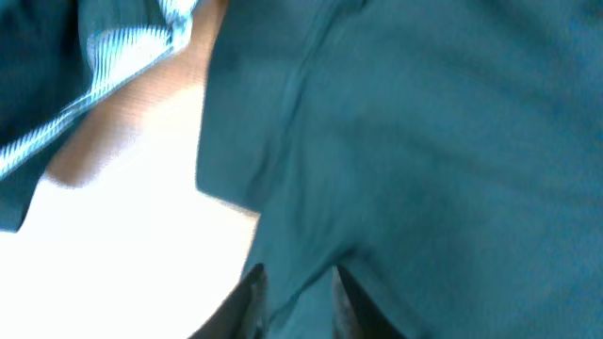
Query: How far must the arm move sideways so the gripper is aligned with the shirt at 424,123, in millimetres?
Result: right by 104
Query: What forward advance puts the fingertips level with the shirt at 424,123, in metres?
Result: 0.179
